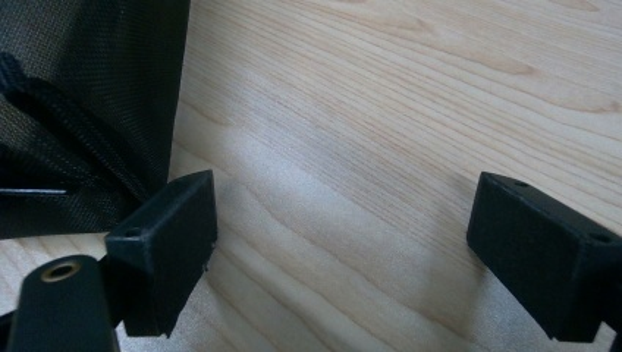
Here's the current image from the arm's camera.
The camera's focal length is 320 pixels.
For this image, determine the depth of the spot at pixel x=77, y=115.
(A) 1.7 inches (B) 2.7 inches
B
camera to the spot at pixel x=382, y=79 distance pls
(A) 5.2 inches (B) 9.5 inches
A
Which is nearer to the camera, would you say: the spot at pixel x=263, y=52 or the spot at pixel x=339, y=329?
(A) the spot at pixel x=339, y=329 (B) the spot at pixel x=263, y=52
A
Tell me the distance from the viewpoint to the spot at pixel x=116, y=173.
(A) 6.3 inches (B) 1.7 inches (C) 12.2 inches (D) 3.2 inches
D
